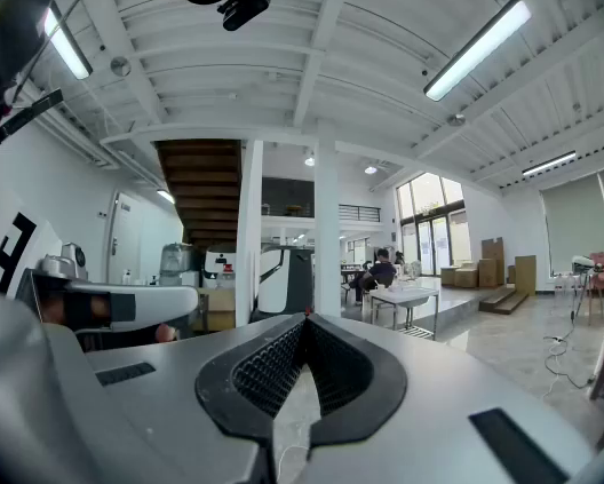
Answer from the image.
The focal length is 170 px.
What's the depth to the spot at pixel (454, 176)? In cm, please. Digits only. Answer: 241.2
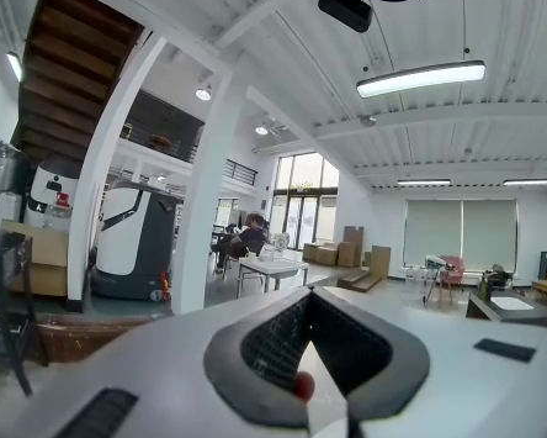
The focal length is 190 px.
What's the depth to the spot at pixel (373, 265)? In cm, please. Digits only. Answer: 483.9
